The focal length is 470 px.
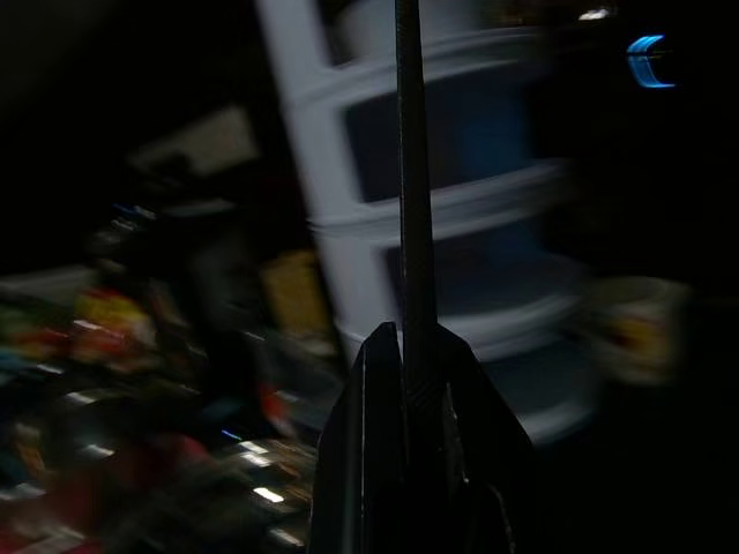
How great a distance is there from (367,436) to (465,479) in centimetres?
1.5

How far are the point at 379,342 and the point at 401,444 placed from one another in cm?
2.4

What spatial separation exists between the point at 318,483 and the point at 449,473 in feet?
0.06

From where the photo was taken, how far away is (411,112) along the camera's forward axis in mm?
99

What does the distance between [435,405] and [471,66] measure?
34.4 centimetres

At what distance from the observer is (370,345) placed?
0.09 m

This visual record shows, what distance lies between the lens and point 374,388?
0.08 meters

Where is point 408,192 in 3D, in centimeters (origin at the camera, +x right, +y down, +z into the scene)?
(0.7, -1.5, 9.3)

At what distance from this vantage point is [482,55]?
0.36 meters

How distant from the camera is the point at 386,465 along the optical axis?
0.07 m

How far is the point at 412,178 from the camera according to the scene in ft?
0.30

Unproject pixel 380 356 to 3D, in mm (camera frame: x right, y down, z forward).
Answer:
(2, 16, 84)

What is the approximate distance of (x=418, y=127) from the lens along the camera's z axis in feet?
0.32

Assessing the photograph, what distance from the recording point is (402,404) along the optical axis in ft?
0.24

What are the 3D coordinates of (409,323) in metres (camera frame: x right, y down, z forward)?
(0.007, 0.010, 0.084)

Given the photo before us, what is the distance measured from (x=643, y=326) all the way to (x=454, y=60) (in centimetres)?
31.9

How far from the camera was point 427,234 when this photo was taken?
0.300ft
